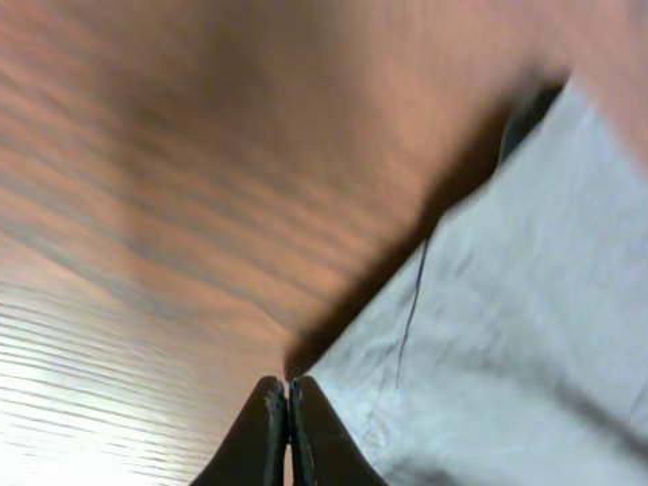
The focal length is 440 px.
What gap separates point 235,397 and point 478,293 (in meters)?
0.127

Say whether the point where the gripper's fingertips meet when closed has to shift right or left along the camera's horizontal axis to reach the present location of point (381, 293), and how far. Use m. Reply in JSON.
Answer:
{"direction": "right", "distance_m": 0.035}

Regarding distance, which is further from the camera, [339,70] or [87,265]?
[339,70]

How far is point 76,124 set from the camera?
5.87 inches

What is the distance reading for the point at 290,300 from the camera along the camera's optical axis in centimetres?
19.2

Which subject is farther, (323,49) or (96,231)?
(323,49)

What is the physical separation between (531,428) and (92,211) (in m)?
0.249

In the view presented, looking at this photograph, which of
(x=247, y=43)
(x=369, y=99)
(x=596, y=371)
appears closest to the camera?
(x=247, y=43)

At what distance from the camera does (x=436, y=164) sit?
219mm

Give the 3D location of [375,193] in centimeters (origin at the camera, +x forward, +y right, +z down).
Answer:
(20.6, 2.3, -2.3)

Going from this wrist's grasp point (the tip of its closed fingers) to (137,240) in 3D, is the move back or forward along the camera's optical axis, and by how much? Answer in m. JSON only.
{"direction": "forward", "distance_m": 0.067}

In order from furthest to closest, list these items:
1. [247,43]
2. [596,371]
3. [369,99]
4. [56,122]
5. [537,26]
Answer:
[596,371], [537,26], [369,99], [247,43], [56,122]

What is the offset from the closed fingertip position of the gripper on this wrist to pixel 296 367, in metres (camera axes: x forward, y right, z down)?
(0.102, -0.004, 0.022)

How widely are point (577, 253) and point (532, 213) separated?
1.62 inches

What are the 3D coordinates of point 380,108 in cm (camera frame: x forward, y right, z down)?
(20.2, 2.5, -6.1)

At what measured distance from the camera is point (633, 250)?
10.62 inches

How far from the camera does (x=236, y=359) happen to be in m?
0.184

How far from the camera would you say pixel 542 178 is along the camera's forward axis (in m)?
0.234

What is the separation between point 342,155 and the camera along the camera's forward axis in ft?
0.645

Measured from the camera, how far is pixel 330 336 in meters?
0.203

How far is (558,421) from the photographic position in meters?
0.259

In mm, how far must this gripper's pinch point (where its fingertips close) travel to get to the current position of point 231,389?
99

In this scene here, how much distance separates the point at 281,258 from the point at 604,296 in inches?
7.73

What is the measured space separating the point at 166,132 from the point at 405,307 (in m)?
0.130

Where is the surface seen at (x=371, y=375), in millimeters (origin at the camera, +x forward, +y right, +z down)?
(204, 22, 61)

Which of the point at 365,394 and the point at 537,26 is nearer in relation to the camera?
the point at 365,394

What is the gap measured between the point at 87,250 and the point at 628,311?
29.8 cm
